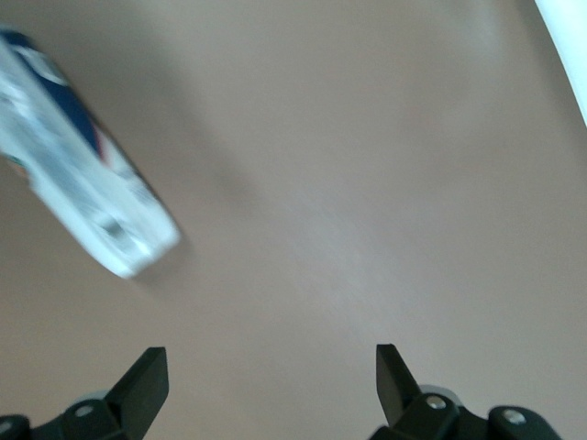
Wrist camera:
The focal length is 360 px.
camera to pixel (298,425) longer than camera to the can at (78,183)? yes
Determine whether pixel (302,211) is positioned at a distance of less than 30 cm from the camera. no
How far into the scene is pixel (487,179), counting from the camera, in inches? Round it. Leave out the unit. 16
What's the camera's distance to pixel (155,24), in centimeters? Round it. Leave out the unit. 33
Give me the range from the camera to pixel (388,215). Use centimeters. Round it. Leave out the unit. 40
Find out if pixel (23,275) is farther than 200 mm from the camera yes
